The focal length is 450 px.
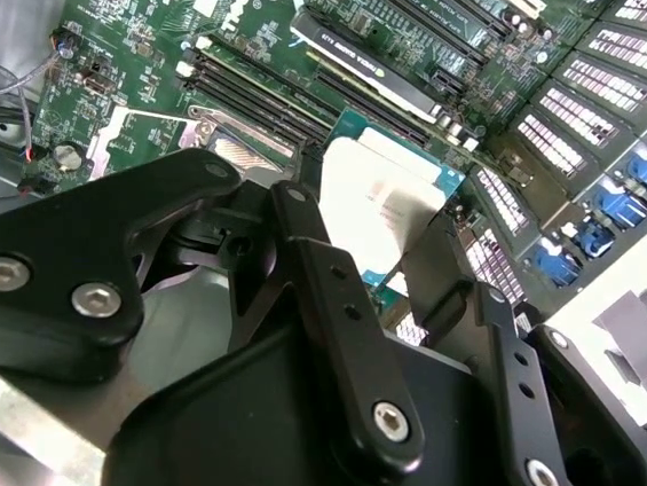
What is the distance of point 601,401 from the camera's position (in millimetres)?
96

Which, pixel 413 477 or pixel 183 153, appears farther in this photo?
pixel 183 153

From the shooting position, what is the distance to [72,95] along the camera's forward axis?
0.31m

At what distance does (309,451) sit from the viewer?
0.206 ft

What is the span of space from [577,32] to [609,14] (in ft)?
0.06

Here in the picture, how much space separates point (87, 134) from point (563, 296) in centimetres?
32.0

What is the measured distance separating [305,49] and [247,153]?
8.2cm

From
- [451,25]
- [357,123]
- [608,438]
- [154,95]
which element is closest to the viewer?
[608,438]

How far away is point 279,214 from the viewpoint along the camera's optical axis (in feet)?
0.34

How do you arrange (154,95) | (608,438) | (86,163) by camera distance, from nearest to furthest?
(608,438) < (154,95) < (86,163)

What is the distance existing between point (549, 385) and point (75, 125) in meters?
0.33

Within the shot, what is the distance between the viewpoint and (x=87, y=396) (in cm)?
6.4

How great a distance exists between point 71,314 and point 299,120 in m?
0.27

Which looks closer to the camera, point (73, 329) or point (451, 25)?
point (73, 329)

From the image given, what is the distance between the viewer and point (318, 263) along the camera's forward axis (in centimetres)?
8.9

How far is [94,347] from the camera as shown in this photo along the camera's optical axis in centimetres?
6.2

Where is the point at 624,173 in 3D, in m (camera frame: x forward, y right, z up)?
(0.207, 0.140, 0.032)

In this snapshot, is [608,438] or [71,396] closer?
[71,396]

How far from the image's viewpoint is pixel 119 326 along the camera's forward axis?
2.58 inches

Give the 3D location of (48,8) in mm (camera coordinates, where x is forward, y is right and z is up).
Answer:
(290, -178, 152)

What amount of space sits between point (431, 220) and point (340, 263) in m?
0.07

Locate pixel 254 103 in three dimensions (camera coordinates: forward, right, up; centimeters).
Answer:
(30.4, -4.6, 9.4)

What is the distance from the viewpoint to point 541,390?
89mm
